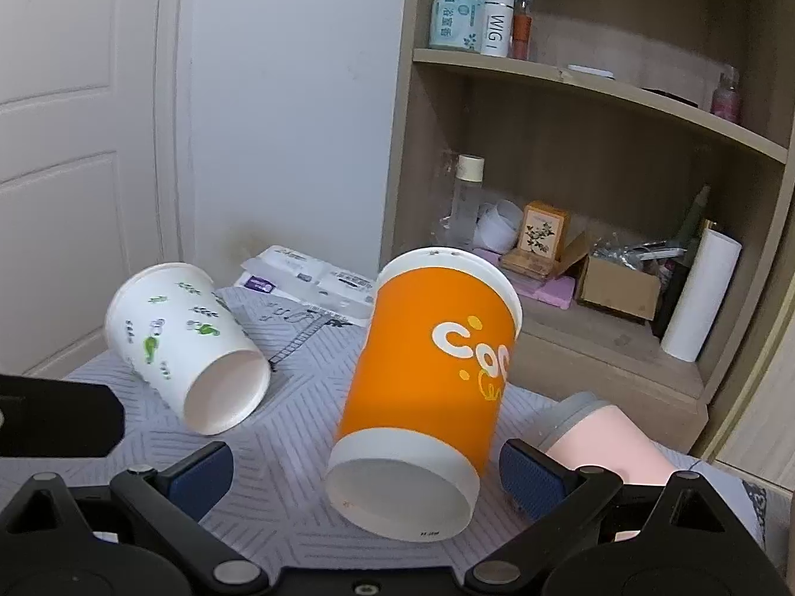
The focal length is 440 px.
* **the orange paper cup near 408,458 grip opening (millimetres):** 63
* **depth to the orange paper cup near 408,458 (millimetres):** 145
